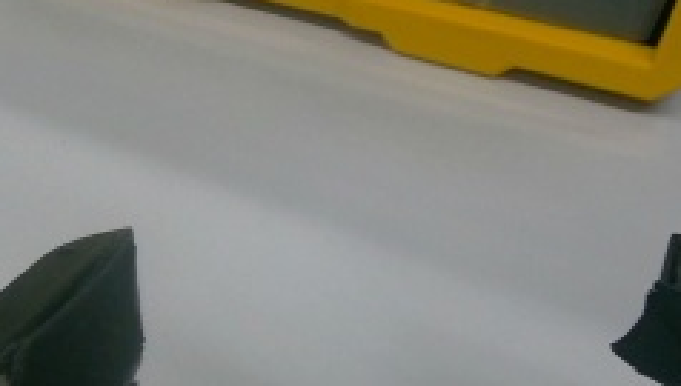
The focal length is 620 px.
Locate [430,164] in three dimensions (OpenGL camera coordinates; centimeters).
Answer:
(3.6, 1.1, -24.9)

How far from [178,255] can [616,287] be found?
0.482ft

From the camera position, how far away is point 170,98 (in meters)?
0.280

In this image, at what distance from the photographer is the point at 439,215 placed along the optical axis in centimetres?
22.8

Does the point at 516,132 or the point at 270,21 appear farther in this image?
the point at 270,21

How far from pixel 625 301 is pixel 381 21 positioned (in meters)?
0.169

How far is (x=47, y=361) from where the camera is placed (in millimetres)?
66

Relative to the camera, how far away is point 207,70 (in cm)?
29.6

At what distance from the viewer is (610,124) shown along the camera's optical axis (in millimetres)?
268

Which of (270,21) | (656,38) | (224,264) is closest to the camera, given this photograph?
(224,264)

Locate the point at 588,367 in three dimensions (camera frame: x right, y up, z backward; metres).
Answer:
(0.073, -0.052, -0.182)

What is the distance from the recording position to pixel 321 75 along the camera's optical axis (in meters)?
0.294

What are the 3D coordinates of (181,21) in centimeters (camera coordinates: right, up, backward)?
(-8.3, 9.0, -33.1)

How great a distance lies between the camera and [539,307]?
0.198m

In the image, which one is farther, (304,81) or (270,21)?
(270,21)

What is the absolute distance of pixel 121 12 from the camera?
1.105ft

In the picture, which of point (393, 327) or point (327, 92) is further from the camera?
point (327, 92)

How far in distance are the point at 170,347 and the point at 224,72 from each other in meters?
0.151

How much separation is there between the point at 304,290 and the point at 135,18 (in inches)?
8.01

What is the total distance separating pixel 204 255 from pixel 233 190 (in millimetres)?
34

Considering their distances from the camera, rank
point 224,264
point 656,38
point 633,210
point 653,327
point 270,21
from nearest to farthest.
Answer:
point 653,327 → point 224,264 → point 633,210 → point 656,38 → point 270,21

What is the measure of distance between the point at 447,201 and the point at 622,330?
2.94 inches

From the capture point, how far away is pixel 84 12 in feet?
1.104
